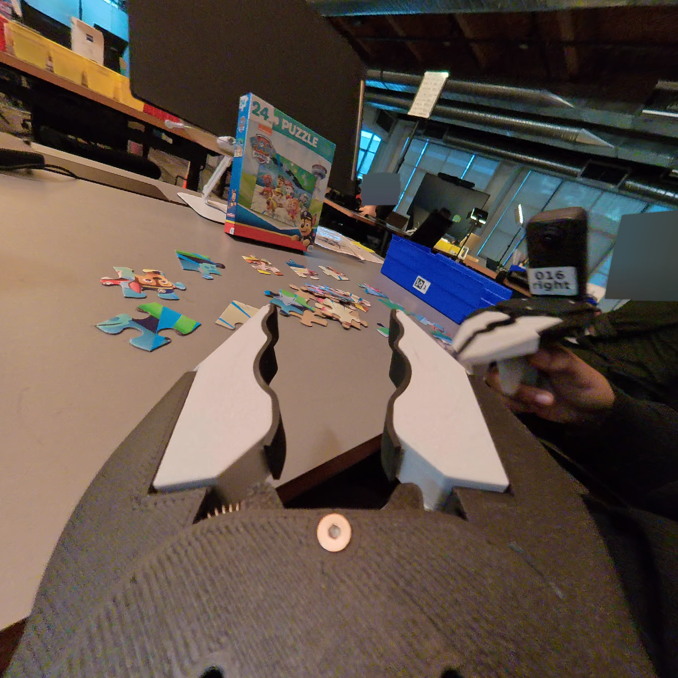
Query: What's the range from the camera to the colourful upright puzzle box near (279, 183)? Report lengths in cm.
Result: Its depth is about 51.7cm.
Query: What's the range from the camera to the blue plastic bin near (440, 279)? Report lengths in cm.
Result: Its depth is about 66.6cm.
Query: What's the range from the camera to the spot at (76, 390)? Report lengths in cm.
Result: Its depth is about 16.0cm.
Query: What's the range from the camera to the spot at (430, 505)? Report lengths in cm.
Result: Its depth is about 6.8cm.
